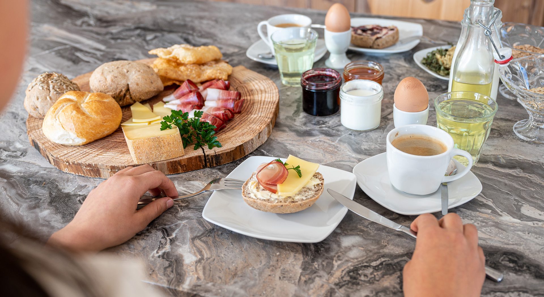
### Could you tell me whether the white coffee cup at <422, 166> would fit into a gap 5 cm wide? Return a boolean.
False

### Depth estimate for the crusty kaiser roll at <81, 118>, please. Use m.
Estimated at 0.740 m.

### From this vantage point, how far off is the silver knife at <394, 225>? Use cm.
Approximately 56.8 cm.

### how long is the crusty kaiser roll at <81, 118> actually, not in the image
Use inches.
I'd put the crusty kaiser roll at <81, 118> at 4.2 in.

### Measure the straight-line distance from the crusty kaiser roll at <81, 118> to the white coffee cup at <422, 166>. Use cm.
Close to 43.4 cm.

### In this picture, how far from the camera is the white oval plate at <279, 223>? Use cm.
Roughly 59.3 cm.

